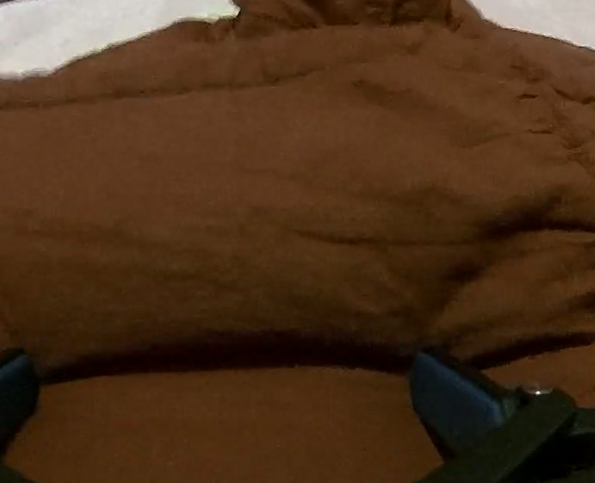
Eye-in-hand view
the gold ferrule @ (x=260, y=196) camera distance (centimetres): Gold ferrule not visible.
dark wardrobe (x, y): Can't see any dark wardrobe.
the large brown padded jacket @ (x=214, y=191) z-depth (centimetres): 15
